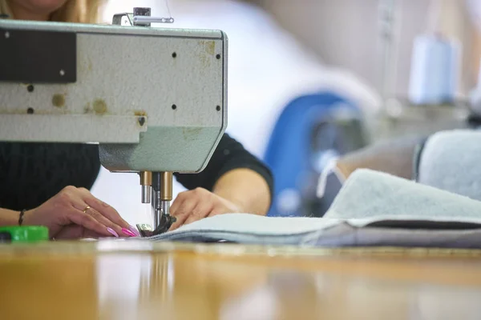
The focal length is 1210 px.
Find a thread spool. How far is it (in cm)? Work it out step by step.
Location: (434, 70)
Edge pixels: (430, 104), (438, 34)
Span in the image = √((438 - 430)² + (104 - 34)²) = 70 px
Actual span ≈ 18.1 cm
Distance = focal length × actual span / span in the image = 1210 × 18.1 / 70 = 312.9 cm
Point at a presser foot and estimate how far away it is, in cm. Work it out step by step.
Location: (159, 228)
Edge pixels: (140, 233), (176, 219)
Span in the image = √((176 - 140)² + (233 - 219)²) = 39 px
Actual span ≈ 4.4 cm
Distance = focal length × actual span / span in the image = 1210 × 4.4 / 39 = 136.5 cm
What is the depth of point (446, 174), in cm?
209.0
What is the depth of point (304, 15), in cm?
354.1
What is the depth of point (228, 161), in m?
1.726
